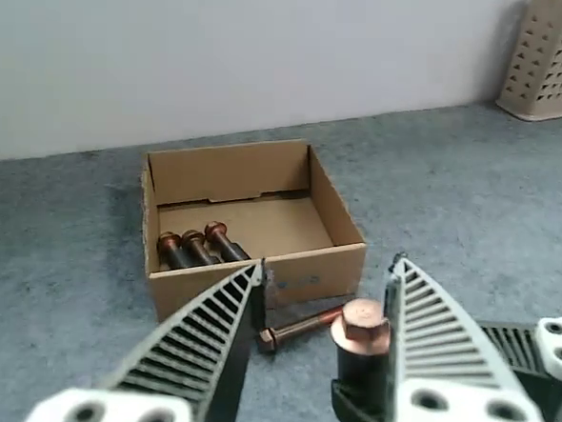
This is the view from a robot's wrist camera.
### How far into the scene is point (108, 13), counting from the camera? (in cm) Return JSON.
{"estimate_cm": 41.5}

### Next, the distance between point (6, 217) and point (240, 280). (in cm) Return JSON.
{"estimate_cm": 35.5}

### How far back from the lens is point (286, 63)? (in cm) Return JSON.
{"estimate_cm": 50.8}

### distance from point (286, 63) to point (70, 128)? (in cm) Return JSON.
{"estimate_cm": 25.1}

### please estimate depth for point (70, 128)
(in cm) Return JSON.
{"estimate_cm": 46.5}

